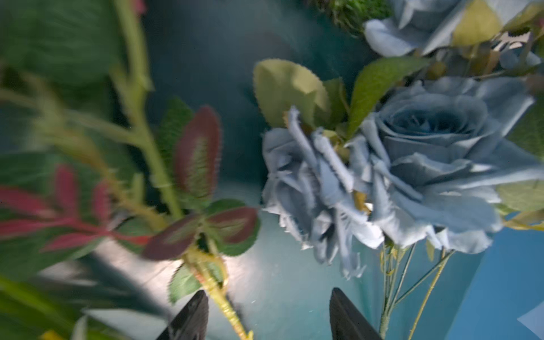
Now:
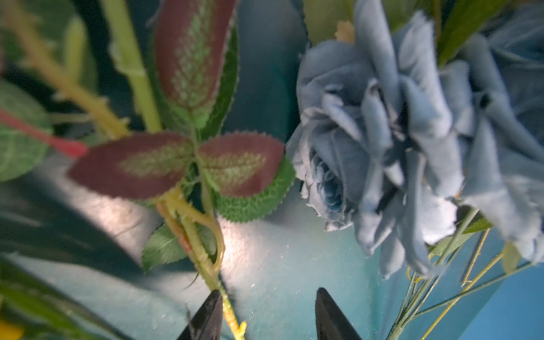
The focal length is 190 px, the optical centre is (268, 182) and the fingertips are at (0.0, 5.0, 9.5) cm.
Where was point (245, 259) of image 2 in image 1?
[244, 282]
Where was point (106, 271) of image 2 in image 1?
[142, 309]
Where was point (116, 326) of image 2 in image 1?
out of view
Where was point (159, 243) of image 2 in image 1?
[179, 282]
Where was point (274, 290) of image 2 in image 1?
[271, 302]
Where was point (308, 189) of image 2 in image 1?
[284, 220]
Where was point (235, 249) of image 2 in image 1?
[235, 275]
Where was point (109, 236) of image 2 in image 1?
[140, 283]
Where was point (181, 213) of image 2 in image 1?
[196, 258]
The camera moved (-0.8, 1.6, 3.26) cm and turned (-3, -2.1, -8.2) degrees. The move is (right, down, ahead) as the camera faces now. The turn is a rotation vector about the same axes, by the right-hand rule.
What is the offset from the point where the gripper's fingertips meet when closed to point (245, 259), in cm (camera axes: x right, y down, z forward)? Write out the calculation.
Same point in image 1: (244, 282)
Lens distortion: small
Corrected for the turn = (244, 282) rotated by (3, 2.1, 8.2) degrees = (239, 265)
Disparity in x = 239 - 245 = -6 px, too small to triangulate
Depth ≈ 11.0 cm
Right of the camera ≈ -1.3 cm
Down from the camera ≈ 4.1 cm
From the fingertips = (right, down, depth) - fingertips = (-1.3, 4.1, 11.0) - (0.0, 5.0, 9.5) = (-1.3, -0.9, 1.5) cm
Between the fingers? no
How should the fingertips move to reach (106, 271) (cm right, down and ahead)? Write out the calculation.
Same point in image 1: (142, 309)
Lens distortion: small
Corrected for the turn = (142, 309) rotated by (3, 2.1, 8.2) degrees = (140, 275)
Disparity in x = 140 - 106 = 34 px
Pixels from centre = 140 - 268 = -128 px
Depth = (focal length × move right - pixels from centre × move ahead) / disparity = (190 × (-0.8) - (-128) × 3.26) / 34 = (-152 - (-417.28)) / 34 = 265.28 / 34 = 7.8 cm
Right of the camera ≈ -6.6 cm
Down from the camera ≈ 3.4 cm
From the fingertips = (right, down, depth) - fingertips = (-6.6, 3.4, 7.8) - (0.0, 5.0, 9.5) = (-6.6, -1.6, -1.7) cm
Between the fingers? no
